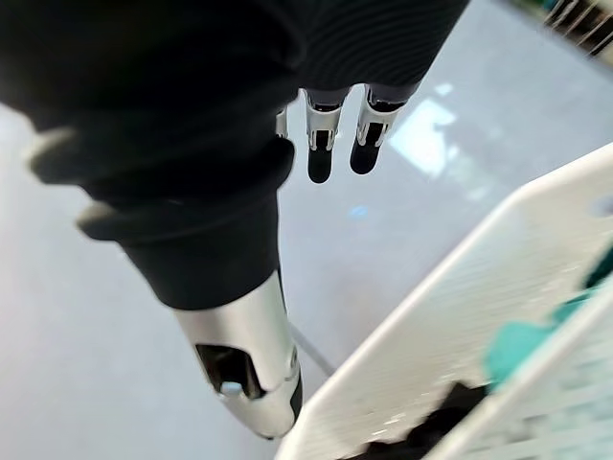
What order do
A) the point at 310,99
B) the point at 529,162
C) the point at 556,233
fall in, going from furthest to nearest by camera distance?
the point at 529,162, the point at 556,233, the point at 310,99

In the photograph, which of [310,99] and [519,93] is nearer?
[310,99]

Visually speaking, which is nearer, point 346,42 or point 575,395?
point 346,42

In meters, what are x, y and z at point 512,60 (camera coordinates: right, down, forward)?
(0.374, -0.308, 0.505)

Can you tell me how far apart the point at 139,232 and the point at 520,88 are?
65.4 centimetres

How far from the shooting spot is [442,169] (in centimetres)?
52.7

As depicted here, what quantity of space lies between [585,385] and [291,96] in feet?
0.72

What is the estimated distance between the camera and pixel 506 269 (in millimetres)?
354

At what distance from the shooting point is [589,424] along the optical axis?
160mm

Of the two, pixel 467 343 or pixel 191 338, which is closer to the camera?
pixel 191 338

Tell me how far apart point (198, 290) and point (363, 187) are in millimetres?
542

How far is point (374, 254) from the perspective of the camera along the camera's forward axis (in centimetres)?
55.5

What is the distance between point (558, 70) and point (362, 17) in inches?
24.88

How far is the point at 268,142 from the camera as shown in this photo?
0.06m

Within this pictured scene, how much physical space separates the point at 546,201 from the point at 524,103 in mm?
323

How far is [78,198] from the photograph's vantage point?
711 millimetres

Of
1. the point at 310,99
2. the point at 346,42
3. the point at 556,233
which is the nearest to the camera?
the point at 346,42

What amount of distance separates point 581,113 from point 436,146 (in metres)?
0.21

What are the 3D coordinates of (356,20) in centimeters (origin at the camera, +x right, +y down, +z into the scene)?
(1.5, -5.1, 6.9)

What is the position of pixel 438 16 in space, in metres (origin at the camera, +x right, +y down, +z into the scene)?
(0.035, -0.053, 0.071)

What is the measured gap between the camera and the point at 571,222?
0.894 ft

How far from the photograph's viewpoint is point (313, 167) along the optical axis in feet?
0.64

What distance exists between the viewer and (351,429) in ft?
1.23
